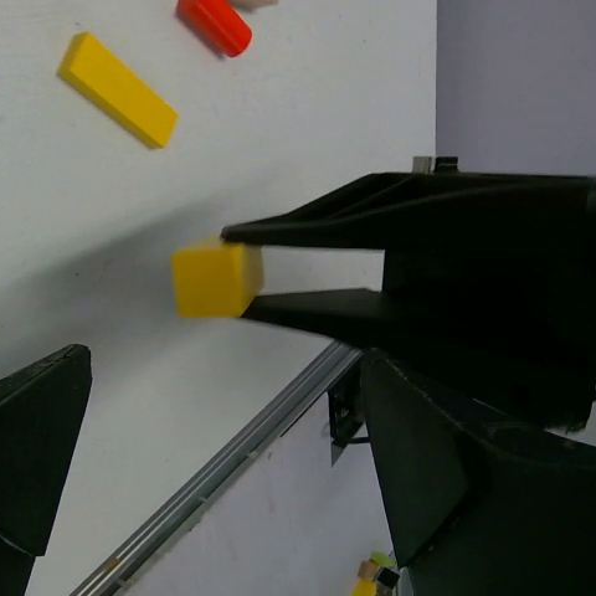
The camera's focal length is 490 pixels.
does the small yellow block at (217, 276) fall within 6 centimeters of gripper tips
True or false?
true
